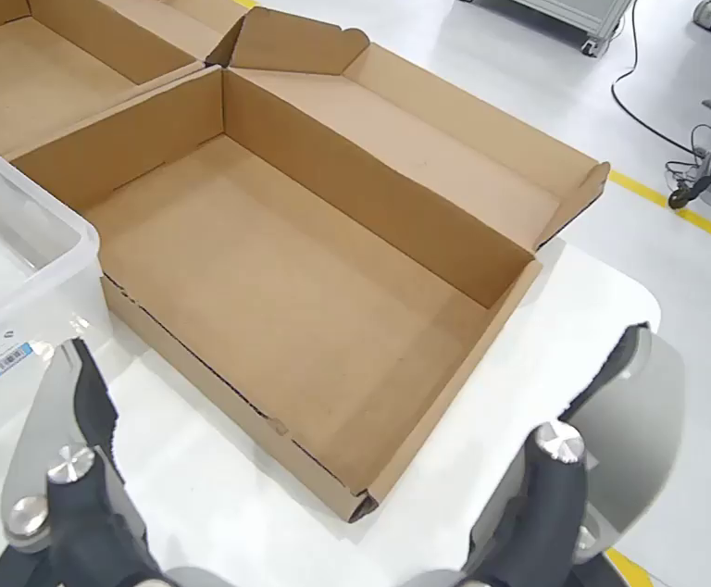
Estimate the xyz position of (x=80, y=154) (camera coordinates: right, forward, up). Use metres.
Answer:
(-0.212, 0.327, 0.107)

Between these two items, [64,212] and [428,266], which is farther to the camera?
[428,266]

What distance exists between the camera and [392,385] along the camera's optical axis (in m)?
0.315

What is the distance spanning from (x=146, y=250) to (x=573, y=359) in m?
0.356

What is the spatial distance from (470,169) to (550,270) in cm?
12.2

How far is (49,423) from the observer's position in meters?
0.087

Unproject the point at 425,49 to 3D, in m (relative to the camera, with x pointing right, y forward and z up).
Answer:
(0.315, 2.060, 1.129)

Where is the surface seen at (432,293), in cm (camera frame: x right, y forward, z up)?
(6.2, 37.1, 0.0)

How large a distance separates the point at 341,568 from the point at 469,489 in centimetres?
9.6

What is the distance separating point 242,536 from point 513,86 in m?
2.178

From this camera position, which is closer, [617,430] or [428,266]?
[617,430]

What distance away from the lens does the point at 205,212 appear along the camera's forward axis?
1.243 ft

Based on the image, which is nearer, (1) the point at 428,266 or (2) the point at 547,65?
(1) the point at 428,266

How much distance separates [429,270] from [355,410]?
147 mm

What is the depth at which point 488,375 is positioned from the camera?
338 mm

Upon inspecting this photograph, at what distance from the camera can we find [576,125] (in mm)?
1881

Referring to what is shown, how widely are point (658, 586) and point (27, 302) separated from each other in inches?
45.60

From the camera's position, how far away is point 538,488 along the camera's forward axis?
0.248 feet

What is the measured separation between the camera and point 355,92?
50.7 cm

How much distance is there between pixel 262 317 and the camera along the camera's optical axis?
1.074 ft

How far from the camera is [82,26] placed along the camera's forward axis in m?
0.466

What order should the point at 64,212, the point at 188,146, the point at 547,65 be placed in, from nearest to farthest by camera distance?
the point at 64,212 < the point at 188,146 < the point at 547,65

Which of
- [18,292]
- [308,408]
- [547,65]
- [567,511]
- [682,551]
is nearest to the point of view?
[567,511]
